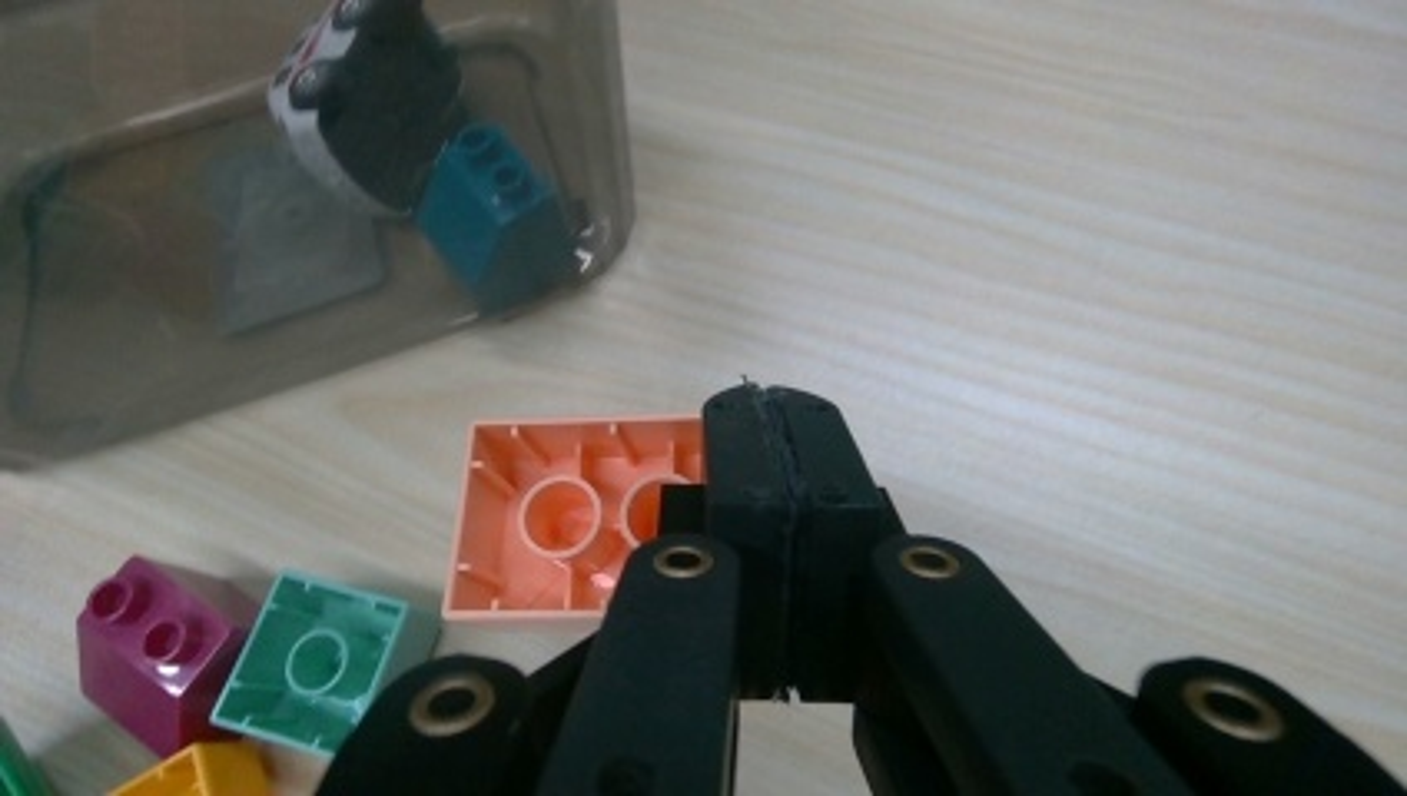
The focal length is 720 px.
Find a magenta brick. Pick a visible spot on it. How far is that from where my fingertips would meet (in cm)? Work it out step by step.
Where the fingertips would meet: pixel (759, 439), depth ~ 11.2 cm
Magenta brick: pixel (167, 618), depth ~ 14.3 cm
Forward = object depth - fingertip depth = 14.3 - 11.2 = 3.1 cm
Right of the fingertips ~ -11.6 cm
Down from the fingertips ~ 3.8 cm
Straight-line distance = sqrt(forward**2 + right**2 + down**2) = sqrt(3.1**2 + (-11.6)**2 + 3.8**2) = 12.6 cm
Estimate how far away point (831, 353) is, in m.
0.197
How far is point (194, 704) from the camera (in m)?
0.145
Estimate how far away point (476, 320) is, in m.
0.208
